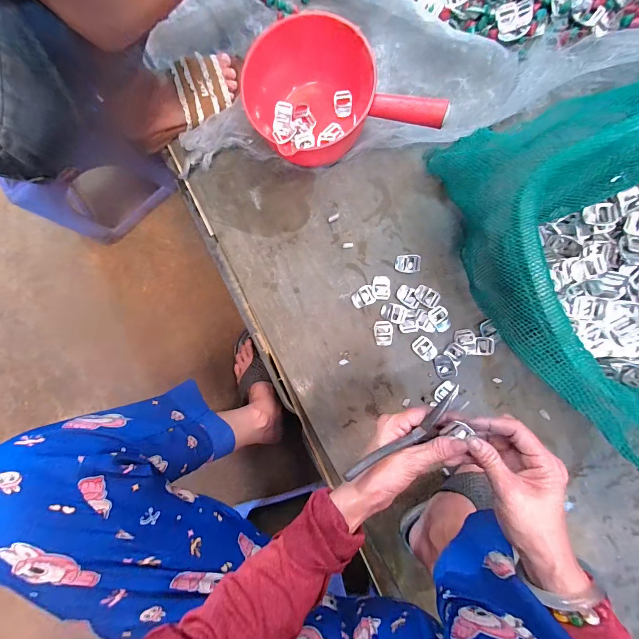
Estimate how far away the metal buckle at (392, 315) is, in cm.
49.4
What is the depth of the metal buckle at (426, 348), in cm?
49.0
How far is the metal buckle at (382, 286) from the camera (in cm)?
49.5
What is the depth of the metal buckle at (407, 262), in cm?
49.3
